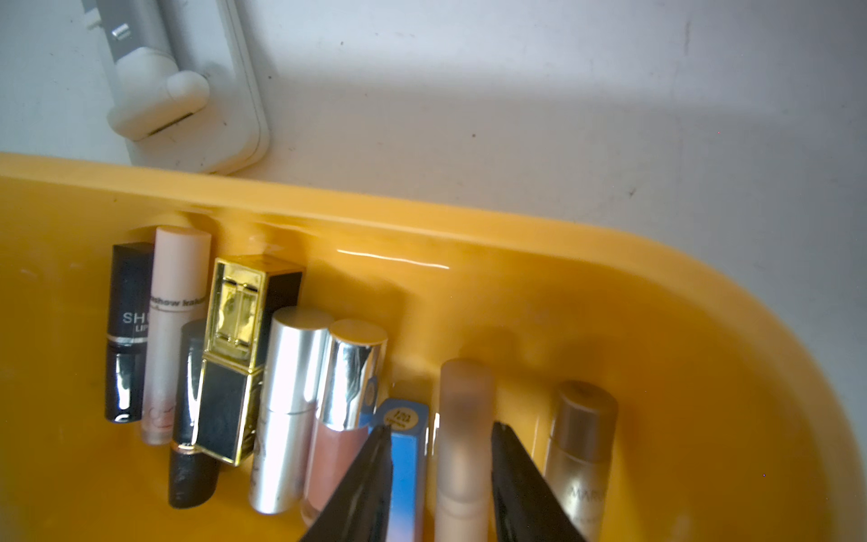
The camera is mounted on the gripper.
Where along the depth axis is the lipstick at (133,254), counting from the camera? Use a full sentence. Looking through the camera, the lipstick at (133,254) is about 127 millimeters away.
